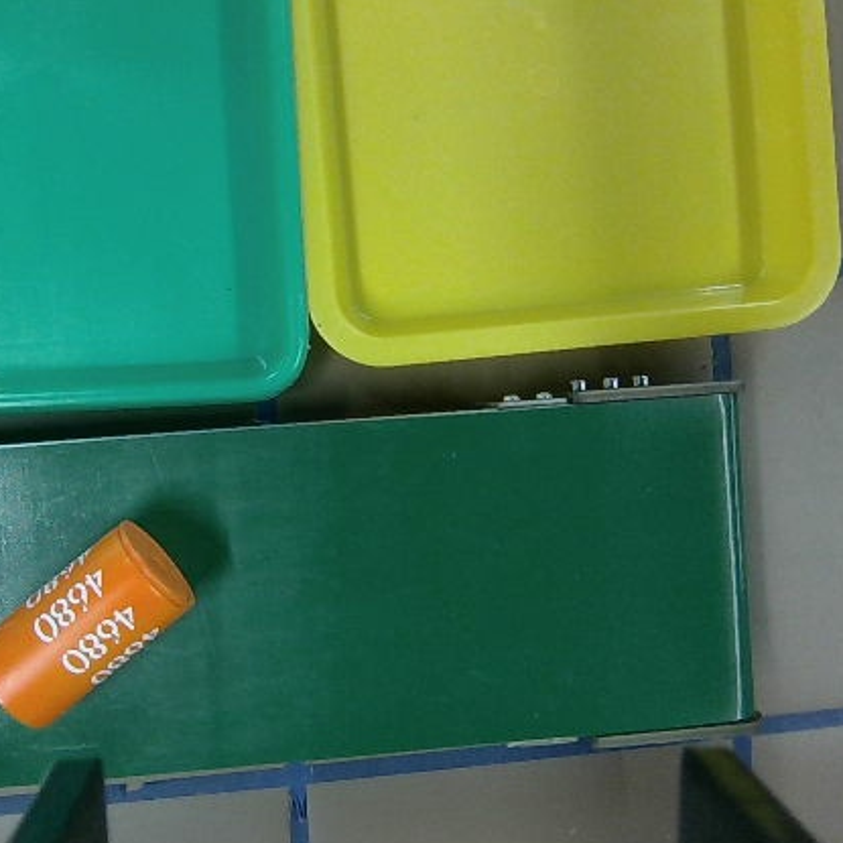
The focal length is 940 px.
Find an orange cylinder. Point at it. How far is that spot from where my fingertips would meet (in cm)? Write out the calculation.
Where the fingertips would meet: at (386, 775), depth ≈ 16.0 cm
Orange cylinder: at (112, 602), depth ≈ 37.9 cm
Ahead = object depth - fingertip depth = 37.9 - 16.0 = 21.9 cm
Right of the fingertips ≈ -9.4 cm
Down from the fingertips ≈ 0.9 cm
Distance = sqrt(ahead^2 + right^2 + down^2) = sqrt(21.9^2 + (-9.4)^2 + 0.9^2) = 23.8 cm
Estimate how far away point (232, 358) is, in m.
0.467
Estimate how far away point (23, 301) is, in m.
0.463
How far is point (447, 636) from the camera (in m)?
0.418
